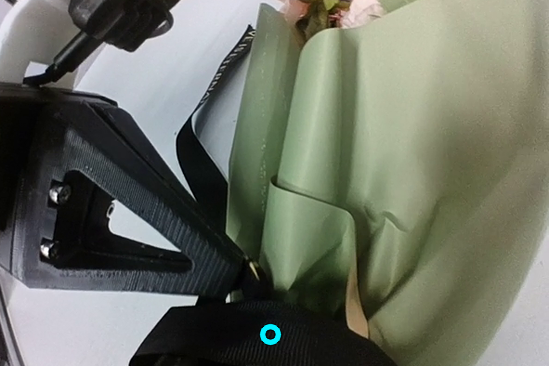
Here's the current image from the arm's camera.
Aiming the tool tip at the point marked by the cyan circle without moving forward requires 4 mm to the right and 24 mm up.
